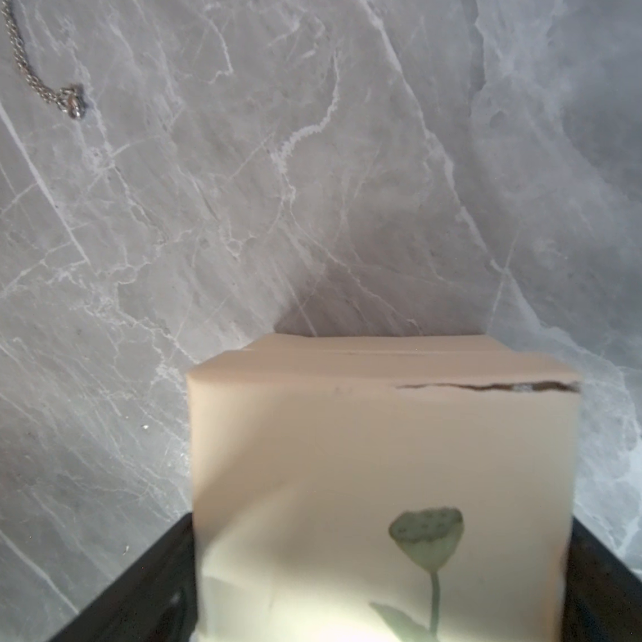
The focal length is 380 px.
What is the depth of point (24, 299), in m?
0.15
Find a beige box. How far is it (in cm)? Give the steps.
Location: (383, 459)
Endpoints: (193, 497), (572, 500)
Size in the image = √((572 − 193)² + (500 − 497)²) = 379 px
Real size ≈ 8.2 cm
Distance from the camera = focal length × real size ÷ size in the image = 380 × 8.2 ÷ 379 = 8.2 cm
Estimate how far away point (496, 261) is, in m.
0.14
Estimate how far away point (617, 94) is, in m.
0.13
